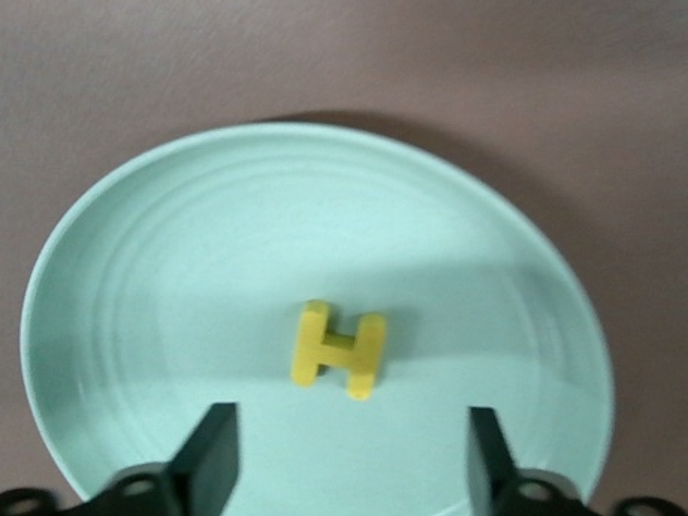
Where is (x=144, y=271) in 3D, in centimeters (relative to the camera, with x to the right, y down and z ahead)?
(-7.0, 0.4, 21.0)

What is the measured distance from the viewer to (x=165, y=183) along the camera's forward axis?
0.186 metres

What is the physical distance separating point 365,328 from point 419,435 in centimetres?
5.3

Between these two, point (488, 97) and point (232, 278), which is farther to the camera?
point (232, 278)

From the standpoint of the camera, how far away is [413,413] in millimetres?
218

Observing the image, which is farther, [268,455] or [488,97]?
[268,455]

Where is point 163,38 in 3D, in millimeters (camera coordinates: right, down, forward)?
(-56, -69, 181)

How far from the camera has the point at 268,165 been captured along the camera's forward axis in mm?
182

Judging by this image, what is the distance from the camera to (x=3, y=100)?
0.653ft

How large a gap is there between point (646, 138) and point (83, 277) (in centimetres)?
19.0

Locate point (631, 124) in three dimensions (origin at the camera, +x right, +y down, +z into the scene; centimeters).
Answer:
(8.8, -4.1, 16.8)

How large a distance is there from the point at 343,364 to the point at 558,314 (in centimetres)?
7.5

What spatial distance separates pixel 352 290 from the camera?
0.202 m

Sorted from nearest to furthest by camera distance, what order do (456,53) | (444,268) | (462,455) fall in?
(456,53), (444,268), (462,455)

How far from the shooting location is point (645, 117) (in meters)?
0.167

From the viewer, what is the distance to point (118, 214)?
193 mm

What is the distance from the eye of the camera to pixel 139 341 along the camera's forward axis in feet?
0.735

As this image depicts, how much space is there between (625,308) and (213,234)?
0.144 m

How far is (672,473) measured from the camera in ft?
0.714

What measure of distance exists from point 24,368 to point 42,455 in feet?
0.249

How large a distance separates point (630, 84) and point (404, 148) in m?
0.072

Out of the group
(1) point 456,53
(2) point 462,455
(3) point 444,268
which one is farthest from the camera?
(2) point 462,455
